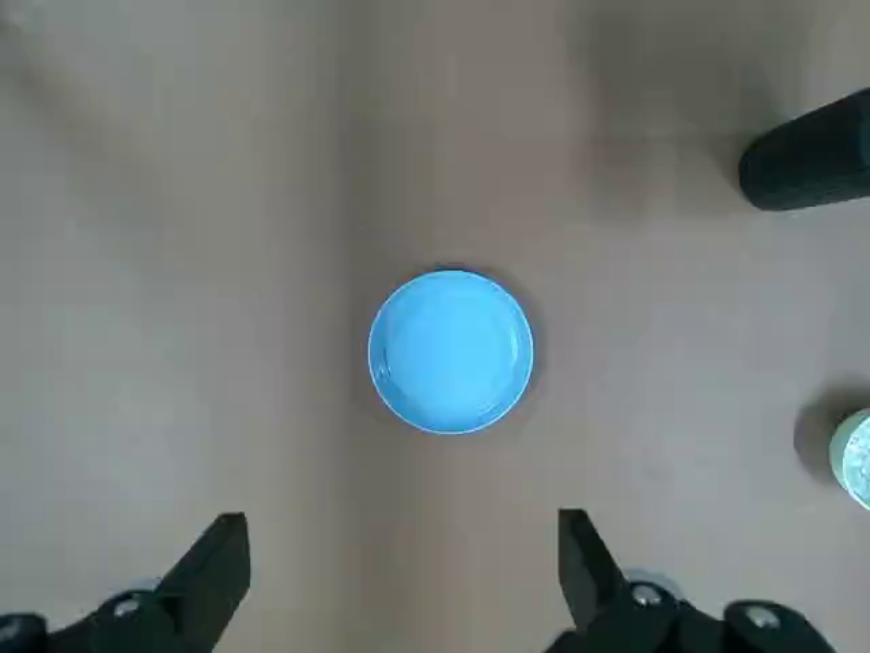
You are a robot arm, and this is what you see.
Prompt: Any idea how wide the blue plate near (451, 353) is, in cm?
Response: About 19.7 centimeters, judging by the image.

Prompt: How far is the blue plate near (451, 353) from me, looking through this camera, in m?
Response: About 0.653 meters.

